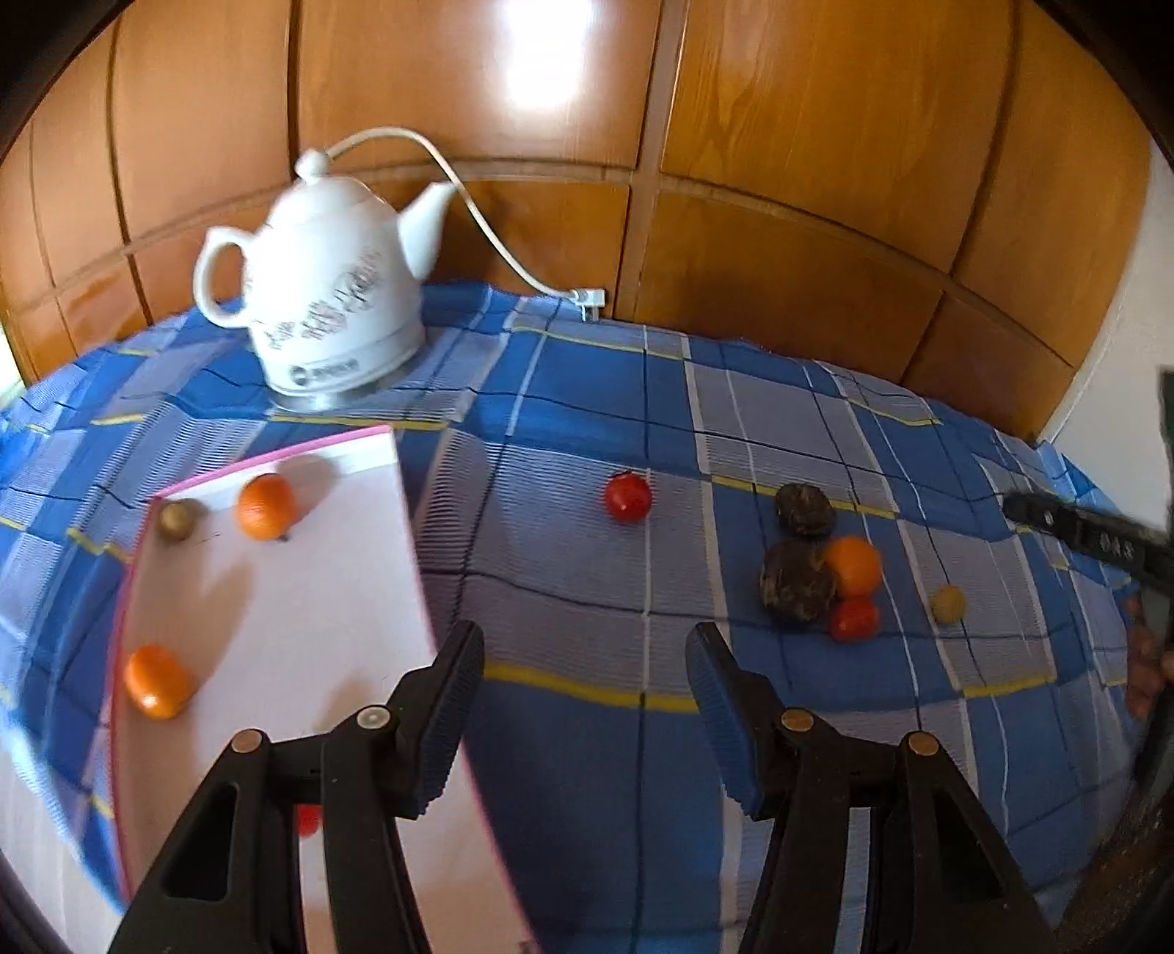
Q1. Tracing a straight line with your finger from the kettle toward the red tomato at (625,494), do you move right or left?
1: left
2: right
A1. 2

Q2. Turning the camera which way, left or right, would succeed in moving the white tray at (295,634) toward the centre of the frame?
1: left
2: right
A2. 1

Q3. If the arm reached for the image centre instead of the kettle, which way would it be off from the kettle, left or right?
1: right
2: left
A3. 1

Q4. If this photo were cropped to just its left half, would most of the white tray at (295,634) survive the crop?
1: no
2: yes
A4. 2

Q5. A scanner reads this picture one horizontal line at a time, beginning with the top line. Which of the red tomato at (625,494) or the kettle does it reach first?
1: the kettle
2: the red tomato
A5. 1

